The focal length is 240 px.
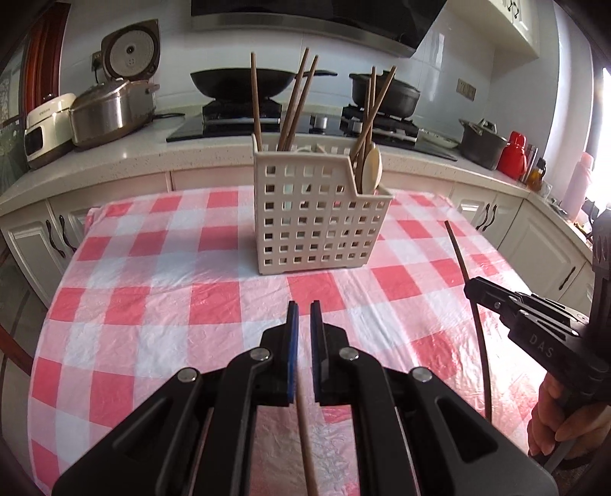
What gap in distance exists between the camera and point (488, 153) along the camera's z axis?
653 mm

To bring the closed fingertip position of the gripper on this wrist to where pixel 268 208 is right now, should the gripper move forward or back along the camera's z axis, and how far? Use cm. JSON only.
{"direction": "forward", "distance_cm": 8.8}

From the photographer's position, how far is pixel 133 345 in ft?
0.579

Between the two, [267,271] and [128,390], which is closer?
[128,390]

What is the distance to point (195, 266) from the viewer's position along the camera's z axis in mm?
273

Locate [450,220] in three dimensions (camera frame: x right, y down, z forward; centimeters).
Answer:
(33.0, -6.9, 45.8)

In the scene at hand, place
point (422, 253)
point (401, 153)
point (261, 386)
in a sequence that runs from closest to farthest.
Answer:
point (261, 386) < point (422, 253) < point (401, 153)

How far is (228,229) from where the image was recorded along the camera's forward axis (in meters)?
0.338

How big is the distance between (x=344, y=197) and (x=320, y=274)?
0.343 ft

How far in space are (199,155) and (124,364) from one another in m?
0.350

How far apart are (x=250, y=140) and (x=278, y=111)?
223mm

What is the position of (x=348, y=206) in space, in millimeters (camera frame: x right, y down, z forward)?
(46, -46, 239)

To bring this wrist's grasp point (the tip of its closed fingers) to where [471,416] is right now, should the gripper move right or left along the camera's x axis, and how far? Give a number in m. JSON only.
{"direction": "right", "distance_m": 0.050}

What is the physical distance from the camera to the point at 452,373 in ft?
0.626

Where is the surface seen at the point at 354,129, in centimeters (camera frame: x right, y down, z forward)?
(12.3, -30.1, 51.8)

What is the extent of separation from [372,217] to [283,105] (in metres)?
0.816

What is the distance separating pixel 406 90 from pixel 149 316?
79.9 cm

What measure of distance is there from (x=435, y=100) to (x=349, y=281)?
124.6cm

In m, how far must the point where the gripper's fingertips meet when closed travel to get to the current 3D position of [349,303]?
0.138

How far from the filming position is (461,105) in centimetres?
94.9

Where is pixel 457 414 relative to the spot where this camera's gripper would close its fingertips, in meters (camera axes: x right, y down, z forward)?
(0.047, 0.015, -0.083)

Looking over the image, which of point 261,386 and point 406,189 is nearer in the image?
point 261,386

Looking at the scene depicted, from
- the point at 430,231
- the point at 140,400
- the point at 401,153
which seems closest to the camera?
the point at 140,400

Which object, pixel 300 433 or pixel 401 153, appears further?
pixel 401 153

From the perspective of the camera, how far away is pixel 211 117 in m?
0.509

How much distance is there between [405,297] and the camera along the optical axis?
0.271 meters

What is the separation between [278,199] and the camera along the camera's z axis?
21.3 cm
